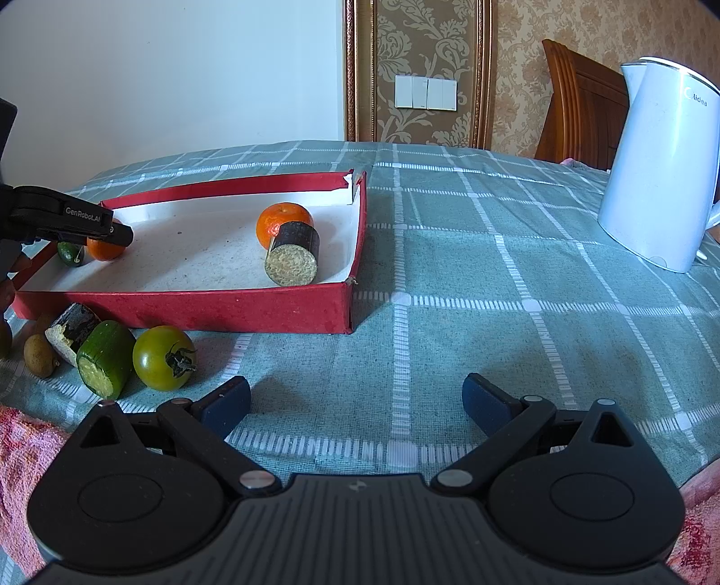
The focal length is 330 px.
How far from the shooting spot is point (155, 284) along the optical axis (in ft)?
0.749

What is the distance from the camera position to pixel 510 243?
276mm

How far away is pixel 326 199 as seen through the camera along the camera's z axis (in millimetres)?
325

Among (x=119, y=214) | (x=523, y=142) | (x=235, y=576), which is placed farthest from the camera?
(x=523, y=142)

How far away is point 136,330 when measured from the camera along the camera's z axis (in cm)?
18.6

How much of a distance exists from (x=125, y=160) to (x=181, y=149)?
19.4 cm

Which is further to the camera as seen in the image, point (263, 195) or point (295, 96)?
point (295, 96)

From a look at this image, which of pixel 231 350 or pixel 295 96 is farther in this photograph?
pixel 295 96

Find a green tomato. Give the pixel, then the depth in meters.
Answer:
(164, 358), 0.140 meters

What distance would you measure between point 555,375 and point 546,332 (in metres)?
0.036

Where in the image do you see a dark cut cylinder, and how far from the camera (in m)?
(293,261), 0.207 m

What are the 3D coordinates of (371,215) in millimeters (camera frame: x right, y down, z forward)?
(13, -81, 318)

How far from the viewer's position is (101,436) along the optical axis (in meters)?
0.063

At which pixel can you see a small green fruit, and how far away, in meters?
(70, 252), 0.240 meters

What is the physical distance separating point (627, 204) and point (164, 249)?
48.4 cm

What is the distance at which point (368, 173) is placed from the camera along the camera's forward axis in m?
0.427

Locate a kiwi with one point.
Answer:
(41, 356)

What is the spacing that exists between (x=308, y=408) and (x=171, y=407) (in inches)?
3.03

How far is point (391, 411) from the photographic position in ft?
0.489

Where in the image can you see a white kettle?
(657, 167)

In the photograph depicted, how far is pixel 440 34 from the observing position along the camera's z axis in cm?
65.5

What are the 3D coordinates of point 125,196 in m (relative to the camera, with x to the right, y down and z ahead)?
(-0.276, -0.123, 0.318)
